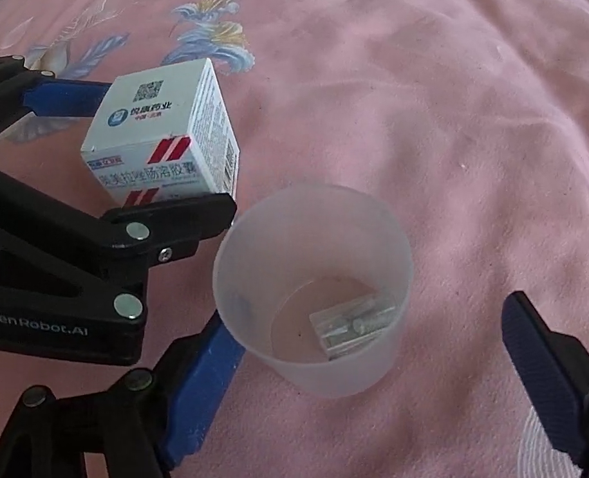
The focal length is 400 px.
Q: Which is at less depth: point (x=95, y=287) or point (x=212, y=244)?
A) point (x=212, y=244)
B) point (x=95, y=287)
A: B)
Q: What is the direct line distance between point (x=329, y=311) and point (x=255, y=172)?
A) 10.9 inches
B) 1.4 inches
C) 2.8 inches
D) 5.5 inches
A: C)
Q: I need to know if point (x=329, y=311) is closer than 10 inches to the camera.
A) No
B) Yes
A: B)
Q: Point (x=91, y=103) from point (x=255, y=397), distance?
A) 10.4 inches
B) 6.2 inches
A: B)
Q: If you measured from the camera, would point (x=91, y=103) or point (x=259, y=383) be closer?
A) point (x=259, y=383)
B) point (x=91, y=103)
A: A)
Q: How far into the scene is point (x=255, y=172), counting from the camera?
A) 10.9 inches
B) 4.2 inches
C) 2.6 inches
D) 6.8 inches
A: D)
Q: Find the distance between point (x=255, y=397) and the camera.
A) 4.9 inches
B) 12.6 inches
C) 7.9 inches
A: A)
